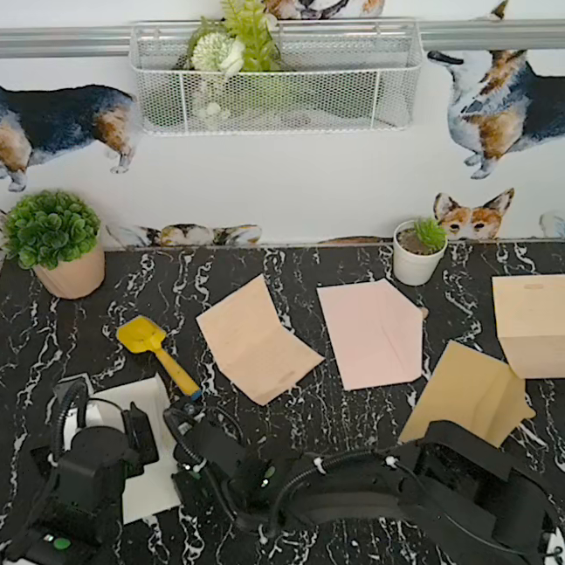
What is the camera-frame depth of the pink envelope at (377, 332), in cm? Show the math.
Physical span ≈ 16.2 cm
Opposite edges: (330, 342), (424, 321)
Apparent span = √((424 − 330)² + (342 − 321)²) = 96 px
Focal length ≈ 650 px
Depth = focal length × physical span / apparent span = 650 × 16.2 / 96 = 109.7 cm
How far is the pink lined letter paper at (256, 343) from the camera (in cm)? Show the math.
Physical span ≈ 18.1 cm
Opposite edges: (223, 298), (290, 388)
Apparent span = √((290 − 223)² + (388 − 298)²) = 112 px
Depth = focal length × physical span / apparent span = 650 × 18.1 / 112 = 105.0 cm
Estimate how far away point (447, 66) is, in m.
1.011
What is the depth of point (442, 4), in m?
0.936
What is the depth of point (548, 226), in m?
1.269
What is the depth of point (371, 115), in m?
0.918
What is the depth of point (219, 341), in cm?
104.4
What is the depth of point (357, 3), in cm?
93.4
